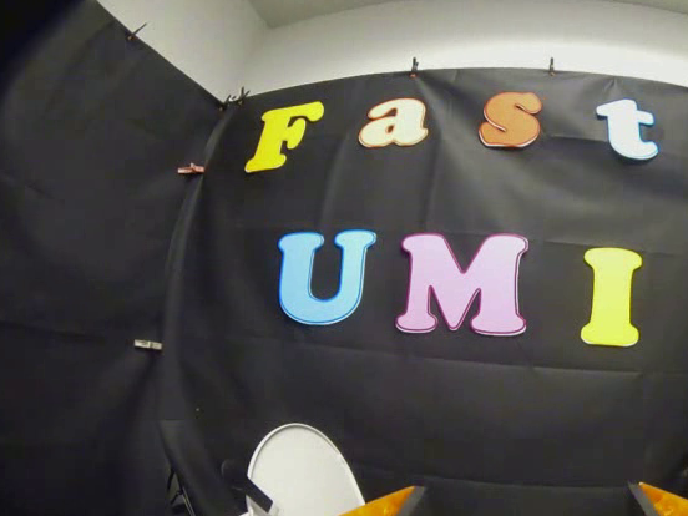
the black cloth wall @ x=499, y=421 depth estimate: 931 mm.
which nearer point x=271, y=439 or point x=317, y=347: Point x=271, y=439.
3D dist the toilet lid @ x=302, y=477 to the black cloth wall @ x=499, y=421: 614 mm.
3D distance between point x=516, y=304 and point x=229, y=353: 985 mm.
the toilet lid @ x=302, y=477 depth value: 593 mm.
point x=516, y=304 z distance from camera: 989 mm.
